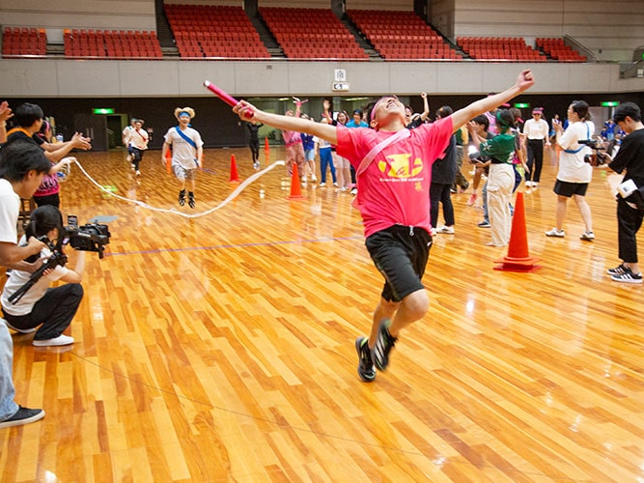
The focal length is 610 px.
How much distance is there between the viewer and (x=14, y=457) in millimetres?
3171

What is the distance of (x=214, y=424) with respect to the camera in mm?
3530

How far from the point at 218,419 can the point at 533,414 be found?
1.84 meters

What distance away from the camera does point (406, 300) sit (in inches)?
140

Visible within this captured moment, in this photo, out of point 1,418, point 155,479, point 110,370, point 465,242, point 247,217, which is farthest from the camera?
point 247,217

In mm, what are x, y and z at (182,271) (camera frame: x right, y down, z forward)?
(-1659, 361, 7193)

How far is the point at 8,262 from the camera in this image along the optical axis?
10.5ft

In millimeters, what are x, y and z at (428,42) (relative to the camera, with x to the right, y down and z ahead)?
(5301, -9960, 30590)

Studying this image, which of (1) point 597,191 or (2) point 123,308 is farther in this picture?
(1) point 597,191

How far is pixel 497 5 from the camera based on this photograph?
31.7m

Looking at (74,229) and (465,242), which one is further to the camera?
(465,242)

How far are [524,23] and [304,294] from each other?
30.7 metres

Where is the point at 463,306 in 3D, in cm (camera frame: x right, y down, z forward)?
(131, 60, 566)

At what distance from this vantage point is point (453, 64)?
28356 mm

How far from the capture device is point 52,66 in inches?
940

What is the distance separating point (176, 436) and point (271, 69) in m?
24.8

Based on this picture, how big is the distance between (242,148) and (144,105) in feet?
17.4

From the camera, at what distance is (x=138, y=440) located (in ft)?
11.0

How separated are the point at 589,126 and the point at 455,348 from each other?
5.42 meters

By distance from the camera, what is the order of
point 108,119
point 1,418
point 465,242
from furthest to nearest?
point 108,119
point 465,242
point 1,418

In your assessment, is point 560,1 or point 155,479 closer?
point 155,479

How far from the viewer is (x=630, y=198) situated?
6.01m

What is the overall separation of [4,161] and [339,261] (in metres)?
4.71
